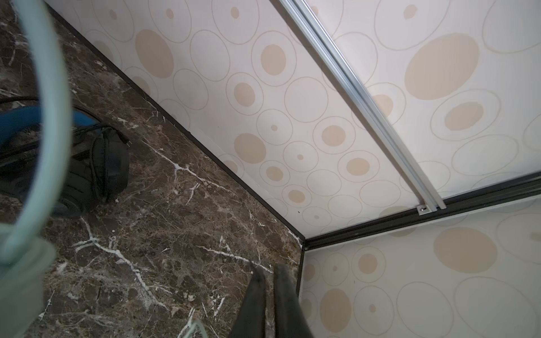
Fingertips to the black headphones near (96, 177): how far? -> Close to 36 centimetres.
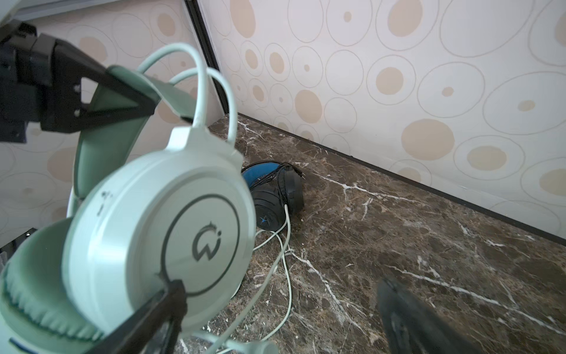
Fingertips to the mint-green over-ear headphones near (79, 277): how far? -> Close to 8 centimetres.
